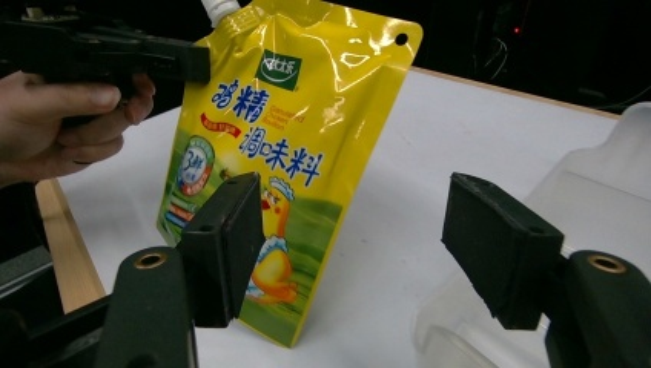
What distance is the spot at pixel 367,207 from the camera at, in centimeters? 30.4 cm
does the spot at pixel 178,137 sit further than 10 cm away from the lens yep
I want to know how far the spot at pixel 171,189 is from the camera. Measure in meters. 0.239 m
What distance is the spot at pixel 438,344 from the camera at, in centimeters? 13.0 cm
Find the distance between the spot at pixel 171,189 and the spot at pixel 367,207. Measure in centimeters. 16.4 cm
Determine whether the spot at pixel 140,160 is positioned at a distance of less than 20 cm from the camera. nope
